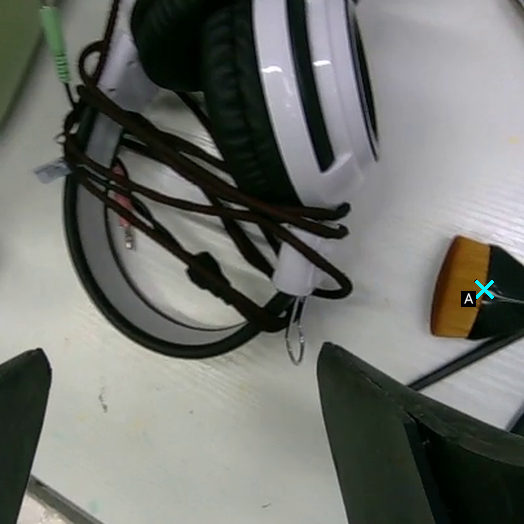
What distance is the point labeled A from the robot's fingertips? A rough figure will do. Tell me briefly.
Right now, the point labeled A is 15 centimeters from the gripper tips.
